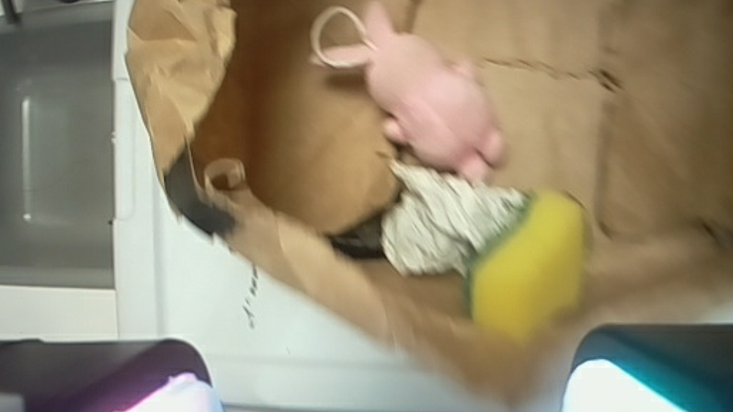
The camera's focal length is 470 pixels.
How wide is the sponge at 524,278 from the gripper's point of view? Give it in cm.
Answer:
Roughly 3.9 cm.
depth of the pink plush bunny at 432,97
Give it in cm.
Answer:
The depth is 20.9 cm.
Straight-line distance, the pink plush bunny at 432,97 to the sponge at 524,278? Give it in cm.
Answer:
roughly 8.8 cm
Depth to the sponge at 524,278, please. Give it in cm.
Answer:
I'd estimate 17.3 cm.
